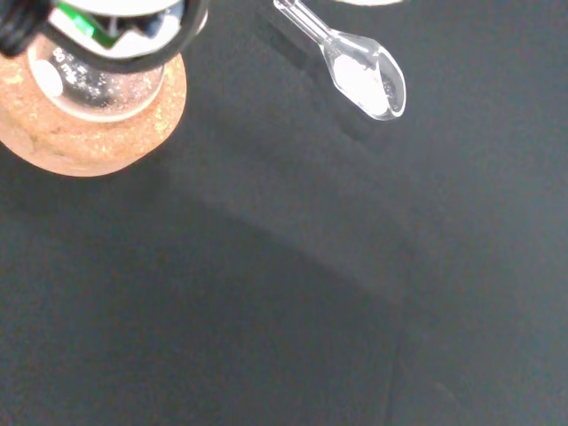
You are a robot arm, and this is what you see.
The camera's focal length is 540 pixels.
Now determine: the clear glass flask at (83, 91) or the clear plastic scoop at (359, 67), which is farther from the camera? clear plastic scoop
